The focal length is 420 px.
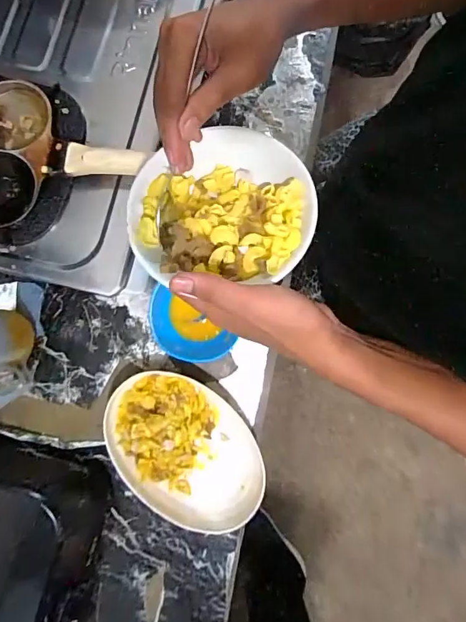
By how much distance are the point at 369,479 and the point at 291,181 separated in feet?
4.684

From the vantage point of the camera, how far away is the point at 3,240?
1.694ft

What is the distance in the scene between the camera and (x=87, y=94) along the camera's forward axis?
0.509 metres

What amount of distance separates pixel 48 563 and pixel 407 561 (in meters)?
1.392

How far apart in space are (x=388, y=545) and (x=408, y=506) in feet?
0.469

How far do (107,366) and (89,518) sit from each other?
7.30 inches

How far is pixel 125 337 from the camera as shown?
0.663 meters

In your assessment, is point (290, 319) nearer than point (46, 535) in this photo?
Yes

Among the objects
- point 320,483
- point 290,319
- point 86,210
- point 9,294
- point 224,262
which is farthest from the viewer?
point 320,483

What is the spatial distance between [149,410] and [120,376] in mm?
70

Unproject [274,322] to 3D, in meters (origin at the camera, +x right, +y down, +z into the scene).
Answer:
(0.029, 0.001, 0.311)

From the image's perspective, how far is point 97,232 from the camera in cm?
57.0

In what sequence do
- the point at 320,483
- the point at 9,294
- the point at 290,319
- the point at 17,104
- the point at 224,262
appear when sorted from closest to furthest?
the point at 290,319, the point at 224,262, the point at 17,104, the point at 9,294, the point at 320,483

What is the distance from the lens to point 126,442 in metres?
0.645

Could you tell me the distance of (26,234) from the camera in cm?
51.7

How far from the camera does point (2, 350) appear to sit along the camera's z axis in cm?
57.6

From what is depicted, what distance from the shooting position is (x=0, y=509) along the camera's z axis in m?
0.582

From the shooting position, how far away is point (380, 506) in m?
1.596

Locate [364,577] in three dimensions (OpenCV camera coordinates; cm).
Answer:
(42.2, 79.5, 164.9)

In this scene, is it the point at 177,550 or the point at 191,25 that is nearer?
the point at 191,25

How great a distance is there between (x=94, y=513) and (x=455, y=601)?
1546mm

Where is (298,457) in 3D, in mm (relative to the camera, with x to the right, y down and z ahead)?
(208, 418, 1526)
